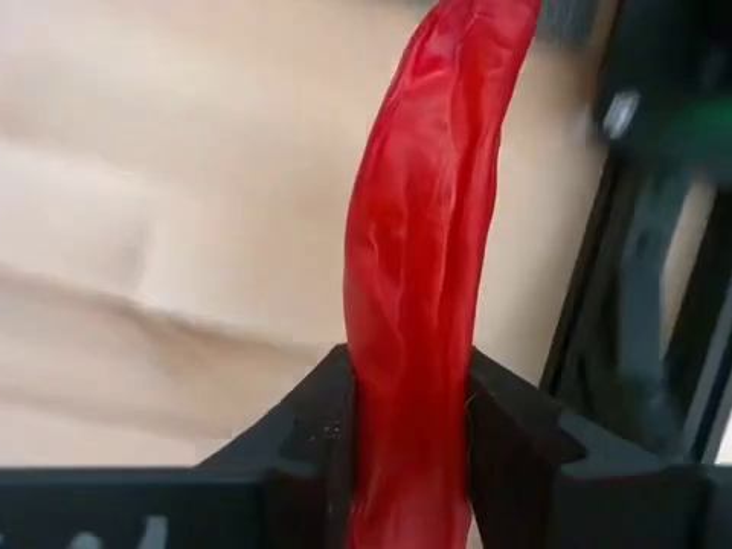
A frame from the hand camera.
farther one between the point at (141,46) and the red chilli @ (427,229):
point at (141,46)
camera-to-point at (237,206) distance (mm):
180
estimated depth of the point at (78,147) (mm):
169
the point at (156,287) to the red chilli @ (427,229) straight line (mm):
129
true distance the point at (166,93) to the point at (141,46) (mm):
17
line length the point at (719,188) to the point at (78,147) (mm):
242
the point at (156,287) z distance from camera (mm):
179
